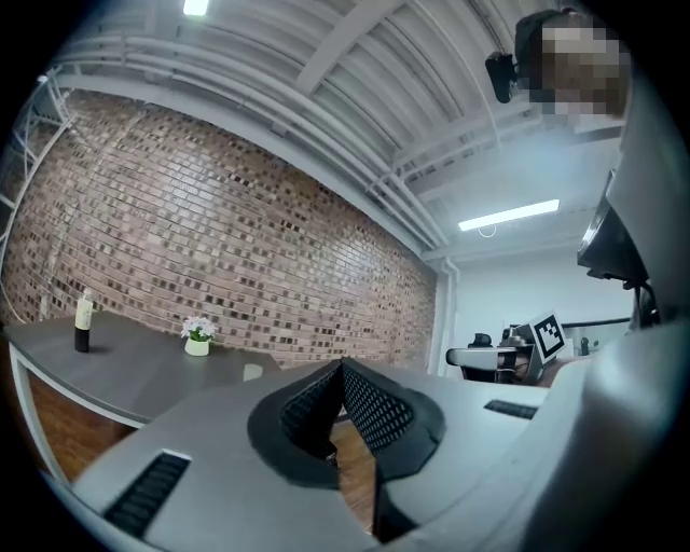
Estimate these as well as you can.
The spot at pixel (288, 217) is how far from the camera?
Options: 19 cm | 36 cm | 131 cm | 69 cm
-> 131 cm
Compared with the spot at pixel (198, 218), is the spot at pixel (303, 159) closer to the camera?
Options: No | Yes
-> No
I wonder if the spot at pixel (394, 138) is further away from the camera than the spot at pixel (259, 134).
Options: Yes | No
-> Yes
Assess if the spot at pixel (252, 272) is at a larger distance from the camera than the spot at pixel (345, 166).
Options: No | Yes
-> No
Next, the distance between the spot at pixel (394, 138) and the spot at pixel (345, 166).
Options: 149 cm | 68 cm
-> 68 cm
